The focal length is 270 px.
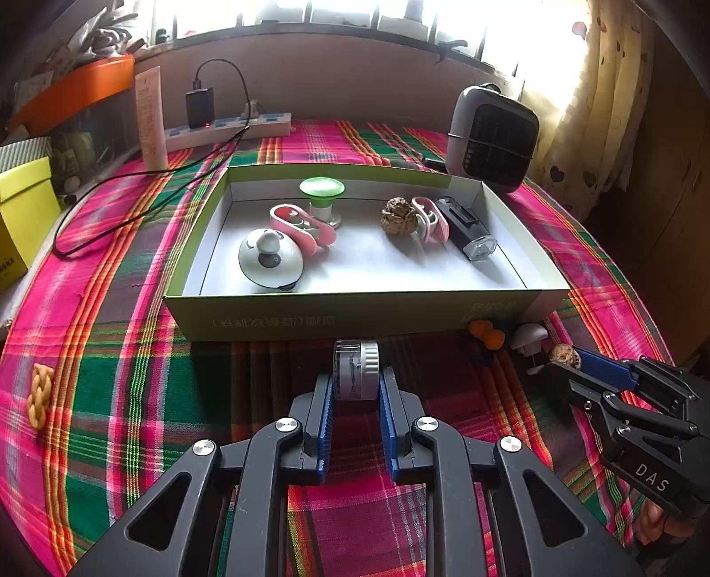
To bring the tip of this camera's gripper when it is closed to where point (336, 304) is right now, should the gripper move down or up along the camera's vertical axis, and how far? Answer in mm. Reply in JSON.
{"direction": "up", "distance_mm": 34}

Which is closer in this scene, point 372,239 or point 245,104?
point 372,239

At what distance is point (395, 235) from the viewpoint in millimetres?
208

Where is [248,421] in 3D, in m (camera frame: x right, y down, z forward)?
(-0.049, 0.054, 0.110)

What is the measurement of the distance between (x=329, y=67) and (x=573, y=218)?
54.0 cm

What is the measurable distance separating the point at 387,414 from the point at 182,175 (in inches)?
13.22

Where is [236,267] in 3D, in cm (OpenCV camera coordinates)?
(-7.7, -2.2, 16.5)

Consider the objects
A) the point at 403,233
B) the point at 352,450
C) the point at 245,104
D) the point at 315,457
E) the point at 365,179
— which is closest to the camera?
the point at 315,457

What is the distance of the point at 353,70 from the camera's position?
413 millimetres

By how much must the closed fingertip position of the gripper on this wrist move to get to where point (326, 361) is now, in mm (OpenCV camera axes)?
(-14, -5, 4)

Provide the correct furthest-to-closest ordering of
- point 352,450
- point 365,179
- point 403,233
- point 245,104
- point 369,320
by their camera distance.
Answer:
point 245,104 → point 365,179 → point 403,233 → point 369,320 → point 352,450

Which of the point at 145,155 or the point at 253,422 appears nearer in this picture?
the point at 253,422

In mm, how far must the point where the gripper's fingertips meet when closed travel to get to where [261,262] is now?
77

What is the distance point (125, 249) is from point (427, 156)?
0.40 m

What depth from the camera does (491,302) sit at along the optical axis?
0.444 ft

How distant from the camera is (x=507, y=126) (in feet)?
0.79

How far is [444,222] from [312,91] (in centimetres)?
45.8

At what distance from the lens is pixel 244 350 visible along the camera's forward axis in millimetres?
131

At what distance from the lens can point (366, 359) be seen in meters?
0.11

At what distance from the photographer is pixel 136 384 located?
0.351 ft

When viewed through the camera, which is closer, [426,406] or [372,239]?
[426,406]

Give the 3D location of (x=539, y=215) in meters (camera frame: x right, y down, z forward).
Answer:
(0.258, -0.121, 0.305)

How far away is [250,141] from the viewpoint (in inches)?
13.10

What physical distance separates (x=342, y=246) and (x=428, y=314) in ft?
0.28

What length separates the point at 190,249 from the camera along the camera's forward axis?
131mm

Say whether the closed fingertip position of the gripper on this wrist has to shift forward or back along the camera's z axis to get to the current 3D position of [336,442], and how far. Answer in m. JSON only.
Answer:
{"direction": "back", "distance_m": 0.021}

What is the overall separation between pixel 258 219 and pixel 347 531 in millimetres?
211
